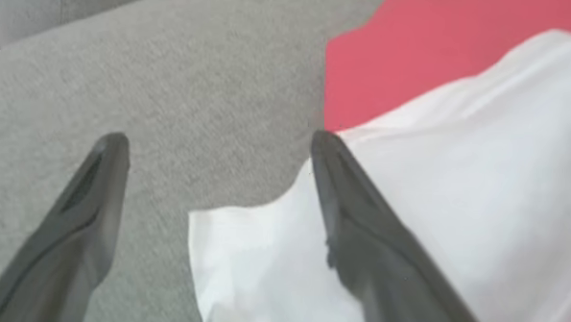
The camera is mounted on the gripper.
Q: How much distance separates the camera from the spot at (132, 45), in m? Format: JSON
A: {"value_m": 0.210}
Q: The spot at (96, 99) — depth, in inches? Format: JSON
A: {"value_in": 7.2}
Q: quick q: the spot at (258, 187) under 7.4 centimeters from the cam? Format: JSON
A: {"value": false}
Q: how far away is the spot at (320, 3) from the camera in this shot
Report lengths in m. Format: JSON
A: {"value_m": 0.241}
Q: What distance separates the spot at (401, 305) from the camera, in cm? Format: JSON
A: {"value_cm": 7.3}
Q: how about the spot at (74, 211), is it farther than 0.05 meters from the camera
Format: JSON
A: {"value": true}
